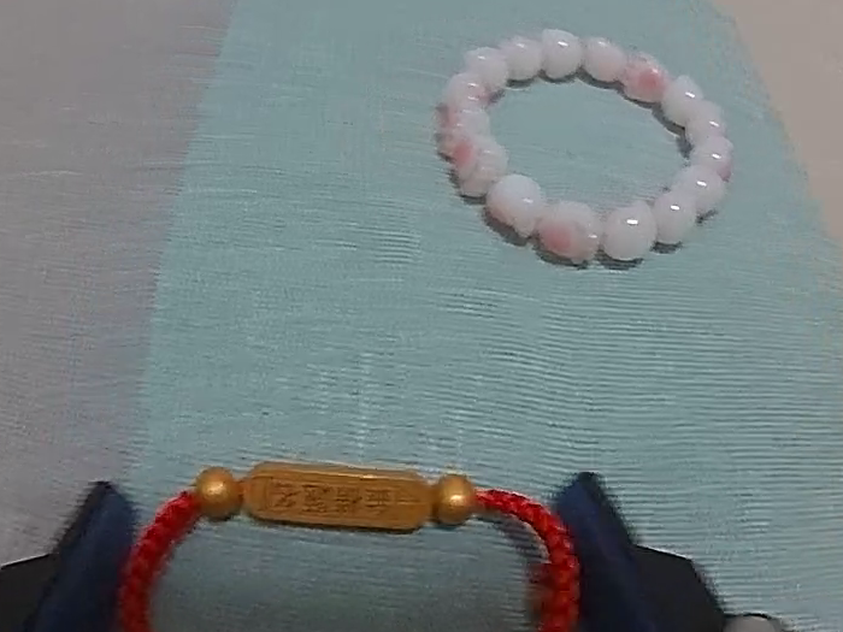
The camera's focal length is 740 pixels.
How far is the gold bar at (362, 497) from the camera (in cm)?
11.3
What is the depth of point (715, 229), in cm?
14.8
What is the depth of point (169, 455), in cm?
12.0
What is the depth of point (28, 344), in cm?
13.1
